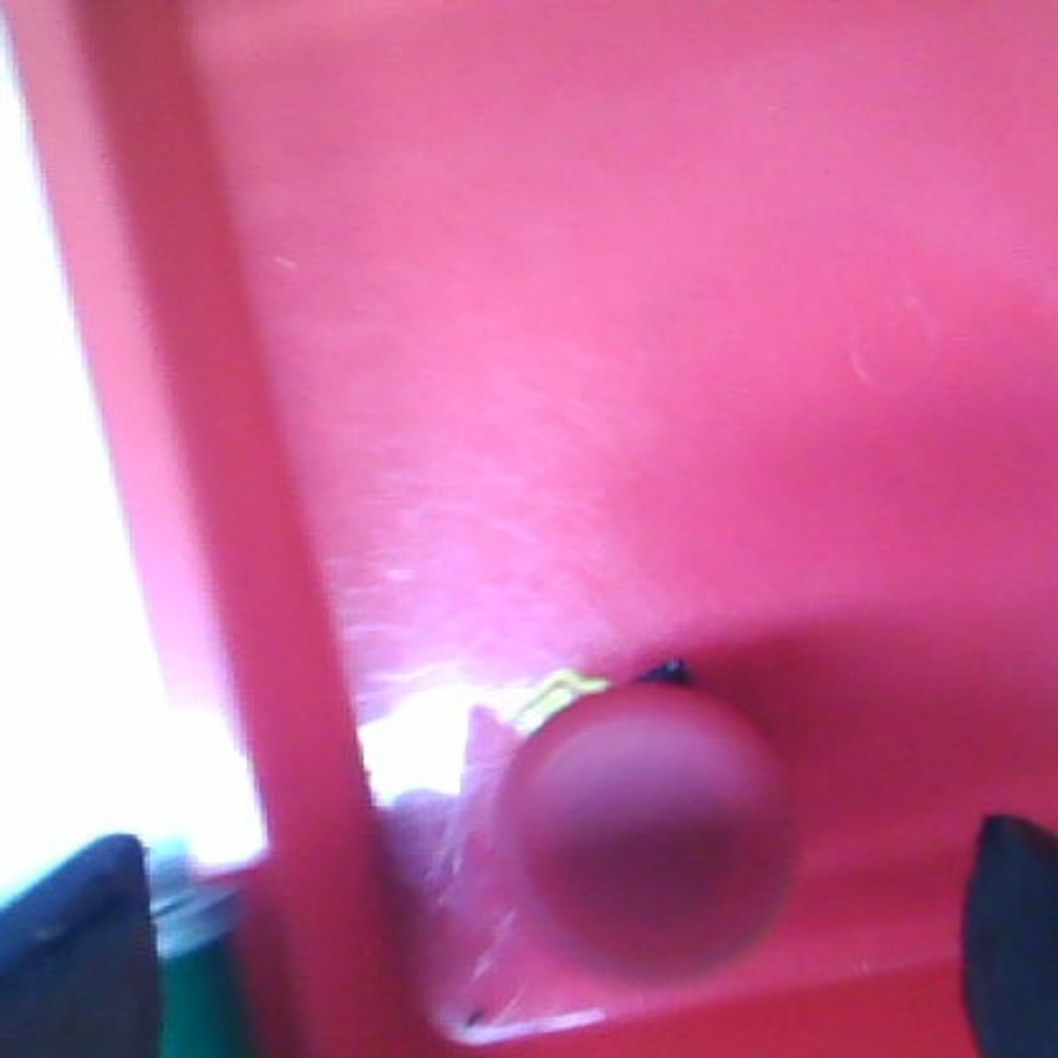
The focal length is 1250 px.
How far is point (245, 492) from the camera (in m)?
0.218
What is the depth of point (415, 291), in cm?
23.2
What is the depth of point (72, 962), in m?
0.094
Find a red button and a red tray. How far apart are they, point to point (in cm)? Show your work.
Red button: pixel (649, 835), depth ≈ 15.5 cm
Red tray: pixel (769, 331), depth ≈ 22.8 cm
Gap across the image ≈ 8.1 cm
Depth gap = 22.8 − 15.5 = 7.3 cm
Distance = √(gap across the image² + depth gap²) = √(8.1² + 7.3²) = 10.9 cm
